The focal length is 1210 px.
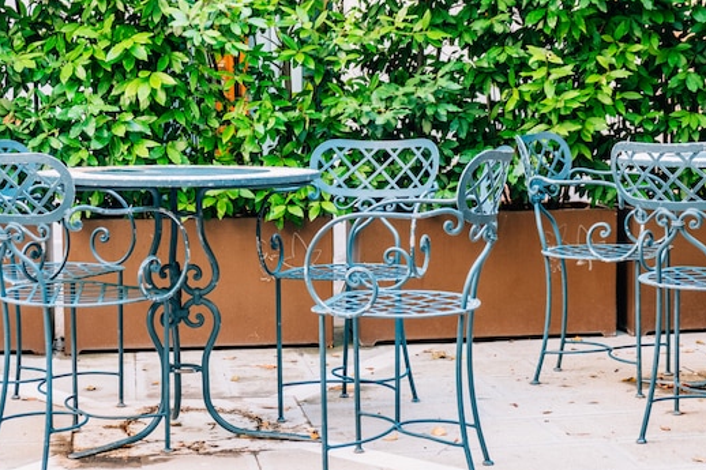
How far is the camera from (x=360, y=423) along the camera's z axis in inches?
175

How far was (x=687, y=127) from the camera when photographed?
638 centimetres

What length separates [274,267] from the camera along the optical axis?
6225mm

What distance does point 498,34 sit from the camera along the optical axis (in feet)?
21.0

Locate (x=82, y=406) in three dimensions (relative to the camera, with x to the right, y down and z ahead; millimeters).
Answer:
(-1133, 719, 5047)

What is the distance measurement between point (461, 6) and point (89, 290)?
9.50 feet

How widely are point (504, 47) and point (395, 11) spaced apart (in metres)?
0.59

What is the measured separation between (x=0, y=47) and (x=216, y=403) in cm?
221

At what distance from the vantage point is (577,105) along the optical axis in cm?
615

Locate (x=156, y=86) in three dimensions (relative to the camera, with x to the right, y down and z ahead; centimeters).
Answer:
(-96, -72, 587)

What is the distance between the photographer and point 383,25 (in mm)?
6211

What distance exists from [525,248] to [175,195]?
2430 millimetres

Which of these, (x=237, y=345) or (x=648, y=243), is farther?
(x=237, y=345)

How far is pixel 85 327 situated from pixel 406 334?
65.3 inches

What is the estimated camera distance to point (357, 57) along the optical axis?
6223 millimetres

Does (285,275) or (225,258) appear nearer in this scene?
(285,275)

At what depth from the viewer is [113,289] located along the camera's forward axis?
4.45 meters

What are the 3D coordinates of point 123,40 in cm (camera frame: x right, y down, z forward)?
(-114, -96, 595)

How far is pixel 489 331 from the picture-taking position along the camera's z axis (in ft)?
21.1

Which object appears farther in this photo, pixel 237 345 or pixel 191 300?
pixel 237 345

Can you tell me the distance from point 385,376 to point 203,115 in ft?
5.39
